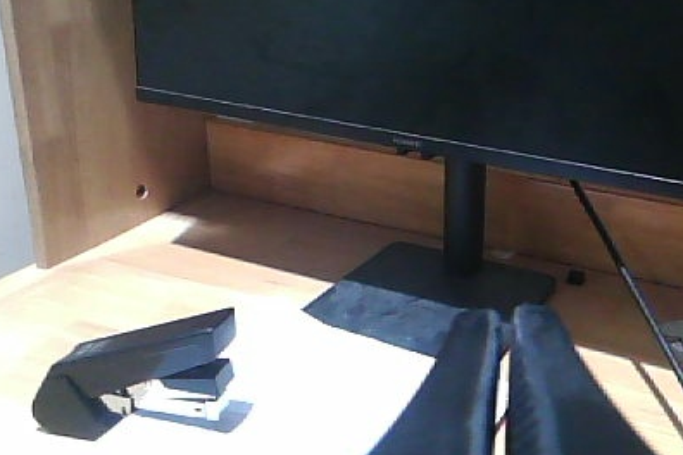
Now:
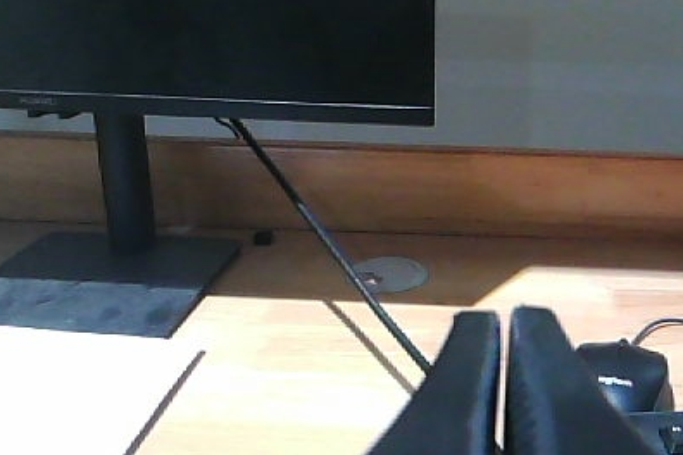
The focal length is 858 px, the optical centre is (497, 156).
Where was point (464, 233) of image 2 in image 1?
out of view
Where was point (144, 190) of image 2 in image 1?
[478, 220]
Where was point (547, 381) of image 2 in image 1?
on the gripper
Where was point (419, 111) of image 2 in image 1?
out of view
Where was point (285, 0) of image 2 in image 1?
[636, 74]
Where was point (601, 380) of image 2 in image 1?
out of view
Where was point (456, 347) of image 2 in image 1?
on the gripper
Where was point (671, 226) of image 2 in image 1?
out of view
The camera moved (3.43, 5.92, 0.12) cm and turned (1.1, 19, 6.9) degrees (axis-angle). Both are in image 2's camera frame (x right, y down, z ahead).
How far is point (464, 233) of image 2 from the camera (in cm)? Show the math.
In image 1: out of view, so can't triangulate
Depth ~ 76.7 cm
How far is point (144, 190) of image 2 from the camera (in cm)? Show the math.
In image 1: (478, 220)
Lens distortion: small
Corrected for the turn = (478, 220) rotated by (-1.1, -19, -6.9) degrees = (190, 261)
Shift in y = 261 - 190 = 71 px
Pixels from centre = 261 - 156 = 105 px
Depth = (focal length * move down - pixels from centre * move ahead) / shift = (858 * 5.92 - 105 * 0.12) / 71 = (5079.36 - 12.6) / 71 = 5066.76 / 71 = 71.4 cm
